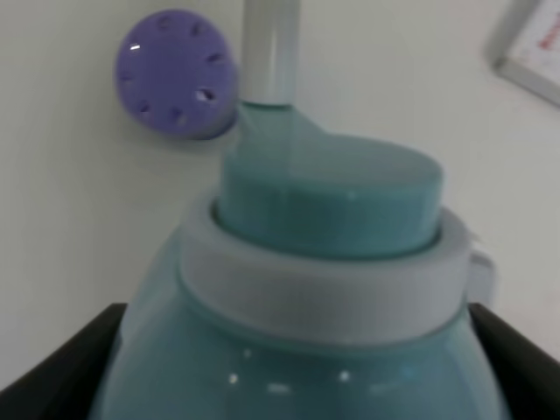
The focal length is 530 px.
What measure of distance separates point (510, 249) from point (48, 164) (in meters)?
0.329

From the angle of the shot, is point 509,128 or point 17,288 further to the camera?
point 17,288

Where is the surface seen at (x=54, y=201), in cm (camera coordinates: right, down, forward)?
(-16.6, -0.9, 39.6)

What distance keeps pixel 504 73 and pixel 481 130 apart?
0.036 m

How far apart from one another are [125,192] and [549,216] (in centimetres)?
28.4

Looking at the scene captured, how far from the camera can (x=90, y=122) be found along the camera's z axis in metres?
0.394

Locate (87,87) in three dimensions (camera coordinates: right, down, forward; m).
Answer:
(-0.142, -0.094, 0.397)

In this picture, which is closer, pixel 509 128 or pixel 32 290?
pixel 509 128

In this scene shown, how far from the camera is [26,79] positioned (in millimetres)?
406

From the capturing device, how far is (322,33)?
1.199 ft

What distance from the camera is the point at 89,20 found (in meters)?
0.399

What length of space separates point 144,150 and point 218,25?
10.4 cm

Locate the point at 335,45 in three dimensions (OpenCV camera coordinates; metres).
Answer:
(0.039, -0.115, 0.363)

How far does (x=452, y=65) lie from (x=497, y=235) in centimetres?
11.4

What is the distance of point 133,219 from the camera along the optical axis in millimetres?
384

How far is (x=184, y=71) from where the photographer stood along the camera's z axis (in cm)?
29.1

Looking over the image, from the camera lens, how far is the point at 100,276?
386mm

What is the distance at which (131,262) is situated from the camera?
1.252 feet

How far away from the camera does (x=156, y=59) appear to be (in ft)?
0.963

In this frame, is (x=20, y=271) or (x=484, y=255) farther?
(x=20, y=271)

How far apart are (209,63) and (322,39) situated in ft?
0.355
